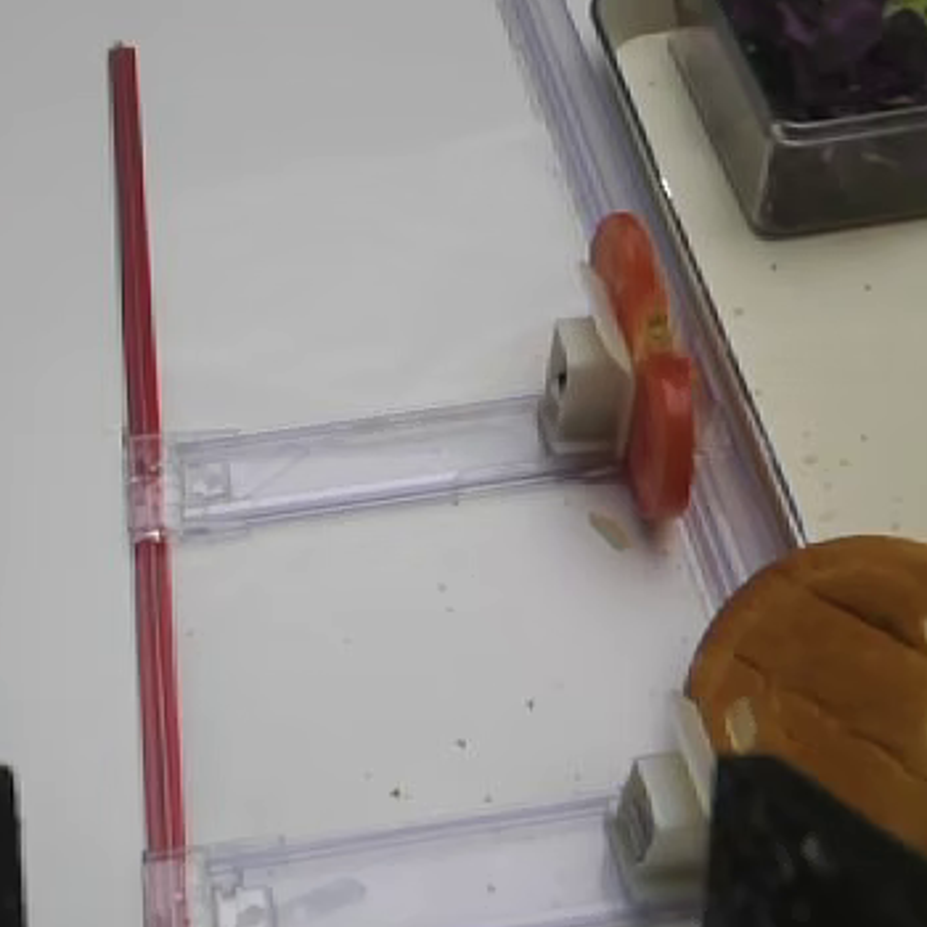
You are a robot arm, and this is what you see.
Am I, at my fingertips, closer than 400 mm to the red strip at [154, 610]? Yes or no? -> Yes
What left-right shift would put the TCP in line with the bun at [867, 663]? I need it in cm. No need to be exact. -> 12 cm right
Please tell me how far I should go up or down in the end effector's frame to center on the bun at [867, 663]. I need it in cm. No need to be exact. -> 6 cm down
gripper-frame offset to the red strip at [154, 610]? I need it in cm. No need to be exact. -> 6 cm left, 8 cm down and 24 cm forward
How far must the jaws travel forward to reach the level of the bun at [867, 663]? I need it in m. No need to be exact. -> Around 0.17 m
